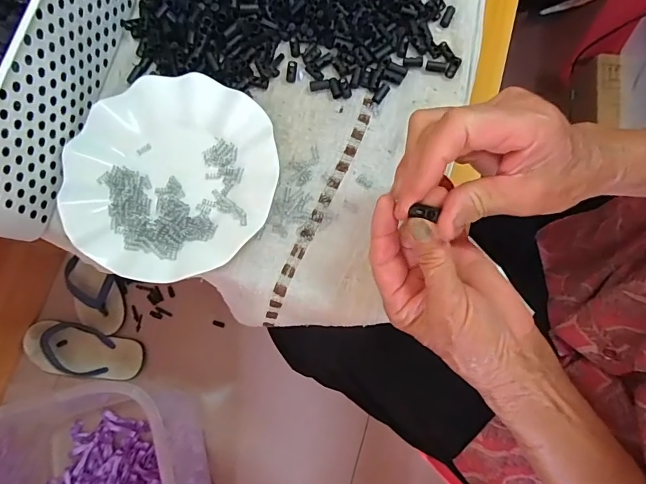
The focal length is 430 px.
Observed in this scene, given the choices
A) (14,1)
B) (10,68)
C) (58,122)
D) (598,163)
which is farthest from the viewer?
(14,1)

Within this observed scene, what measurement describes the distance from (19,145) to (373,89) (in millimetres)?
293

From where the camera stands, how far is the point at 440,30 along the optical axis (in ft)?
1.349

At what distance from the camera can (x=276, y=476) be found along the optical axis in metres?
0.828

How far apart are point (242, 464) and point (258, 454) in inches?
1.63

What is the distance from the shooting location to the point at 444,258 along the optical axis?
261mm

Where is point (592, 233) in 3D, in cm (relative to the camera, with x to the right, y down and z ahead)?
(26.3, -0.8, 42.2)

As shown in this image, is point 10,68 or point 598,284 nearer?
point 10,68

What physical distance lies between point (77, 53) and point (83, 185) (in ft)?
0.366

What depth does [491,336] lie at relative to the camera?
26.1cm

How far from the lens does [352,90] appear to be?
400 mm

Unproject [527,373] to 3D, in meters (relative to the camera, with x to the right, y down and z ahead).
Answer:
(0.127, 0.082, 0.268)

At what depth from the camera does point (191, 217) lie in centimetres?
37.3

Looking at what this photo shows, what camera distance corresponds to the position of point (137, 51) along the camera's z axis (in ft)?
1.375

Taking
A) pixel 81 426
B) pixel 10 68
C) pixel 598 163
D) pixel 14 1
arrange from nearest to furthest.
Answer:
pixel 598 163
pixel 10 68
pixel 14 1
pixel 81 426

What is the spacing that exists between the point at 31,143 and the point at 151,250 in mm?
122

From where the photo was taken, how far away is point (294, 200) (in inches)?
14.97

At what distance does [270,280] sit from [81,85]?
0.240 meters

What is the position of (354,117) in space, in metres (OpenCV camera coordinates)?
(0.029, -0.114, 0.396)

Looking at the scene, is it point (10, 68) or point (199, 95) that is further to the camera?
point (199, 95)

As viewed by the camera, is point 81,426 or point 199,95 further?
point 81,426

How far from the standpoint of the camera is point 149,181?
387 millimetres

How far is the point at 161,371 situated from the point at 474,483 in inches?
26.59
